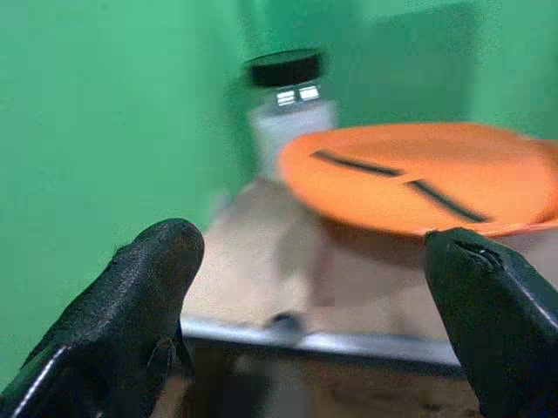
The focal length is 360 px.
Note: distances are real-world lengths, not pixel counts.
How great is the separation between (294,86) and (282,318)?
0.758 feet

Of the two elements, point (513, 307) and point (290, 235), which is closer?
point (513, 307)

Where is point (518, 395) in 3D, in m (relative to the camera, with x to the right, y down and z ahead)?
(0.042, 0.033, 0.062)

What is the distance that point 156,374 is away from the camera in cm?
7.1

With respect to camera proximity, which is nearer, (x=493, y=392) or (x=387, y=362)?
(x=493, y=392)

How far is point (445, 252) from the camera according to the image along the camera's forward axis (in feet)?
0.286

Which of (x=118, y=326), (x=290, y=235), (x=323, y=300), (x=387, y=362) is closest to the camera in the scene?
(x=118, y=326)

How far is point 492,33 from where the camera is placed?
380 millimetres

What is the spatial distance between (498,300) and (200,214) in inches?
13.37

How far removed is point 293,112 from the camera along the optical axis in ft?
1.257

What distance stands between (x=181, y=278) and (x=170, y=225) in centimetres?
1.5

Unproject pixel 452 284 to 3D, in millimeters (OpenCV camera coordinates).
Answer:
(40, 18, 83)

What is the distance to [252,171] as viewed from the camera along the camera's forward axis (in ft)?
1.553

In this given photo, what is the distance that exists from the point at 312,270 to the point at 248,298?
6.1 centimetres

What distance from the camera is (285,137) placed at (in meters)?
0.390

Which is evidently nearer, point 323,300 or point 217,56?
point 323,300

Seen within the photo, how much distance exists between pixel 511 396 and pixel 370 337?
0.203 m

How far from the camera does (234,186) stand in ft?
1.438

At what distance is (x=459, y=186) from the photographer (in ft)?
0.922

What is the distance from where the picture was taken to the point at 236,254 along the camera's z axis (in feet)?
1.166

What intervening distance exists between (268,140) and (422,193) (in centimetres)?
18.0

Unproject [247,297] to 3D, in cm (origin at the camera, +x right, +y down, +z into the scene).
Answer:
(-3.0, 7.7, 30.6)

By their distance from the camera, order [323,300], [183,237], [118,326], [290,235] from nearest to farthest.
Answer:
[118,326] < [183,237] < [323,300] < [290,235]
